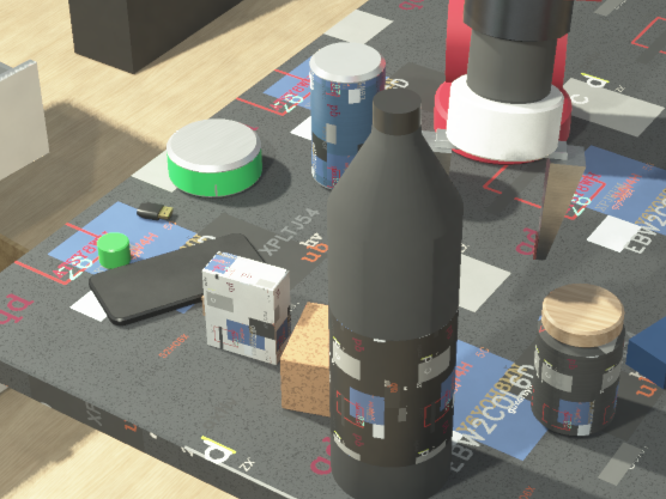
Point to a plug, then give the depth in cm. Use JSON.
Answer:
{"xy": [153, 211], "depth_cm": 141.5}

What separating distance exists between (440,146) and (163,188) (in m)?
0.383

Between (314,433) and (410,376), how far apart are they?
0.159 m

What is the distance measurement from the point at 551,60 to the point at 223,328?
34.2 cm

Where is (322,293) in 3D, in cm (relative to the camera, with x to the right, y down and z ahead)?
(-0.8, 3.7, 133.5)

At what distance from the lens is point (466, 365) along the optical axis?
1261 mm

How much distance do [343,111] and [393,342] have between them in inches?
15.40

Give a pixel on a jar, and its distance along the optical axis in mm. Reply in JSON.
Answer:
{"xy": [577, 359], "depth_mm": 1143}

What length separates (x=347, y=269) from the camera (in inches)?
40.46

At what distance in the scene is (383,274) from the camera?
1015 mm

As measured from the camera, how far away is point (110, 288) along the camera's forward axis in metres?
1.329

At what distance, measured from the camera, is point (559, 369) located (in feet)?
3.788

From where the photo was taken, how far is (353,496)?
3.762 ft

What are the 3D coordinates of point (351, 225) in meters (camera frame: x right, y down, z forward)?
(0.012, -0.015, 1.008)

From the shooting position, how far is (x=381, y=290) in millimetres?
1023

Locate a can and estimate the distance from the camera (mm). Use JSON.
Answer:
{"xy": [215, 158], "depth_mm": 1433}

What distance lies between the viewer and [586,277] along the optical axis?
53.11 inches
